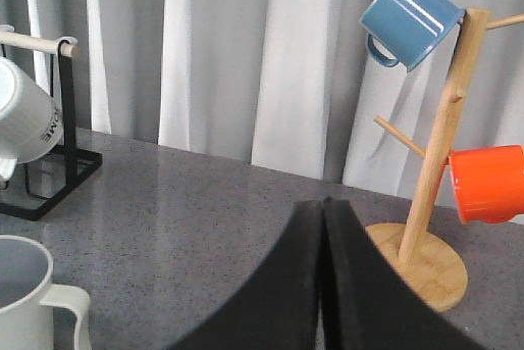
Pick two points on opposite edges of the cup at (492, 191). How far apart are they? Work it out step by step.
Actual span ≈ 7.3 cm
Edge pixels: (485, 148), (498, 222)
Apparent span = sqrt((498 - 485)^2 + (222 - 148)^2) = 75 px
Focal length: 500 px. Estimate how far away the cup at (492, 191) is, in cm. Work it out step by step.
Depth = focal length * actual span / apparent span = 500 * 7.3 / 75 = 48.7 cm
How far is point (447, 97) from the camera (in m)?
0.467
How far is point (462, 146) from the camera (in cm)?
66.9
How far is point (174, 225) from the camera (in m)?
0.566
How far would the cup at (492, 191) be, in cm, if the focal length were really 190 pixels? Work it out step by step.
Depth = focal length * actual span / apparent span = 190 * 7.3 / 75 = 18.5 cm
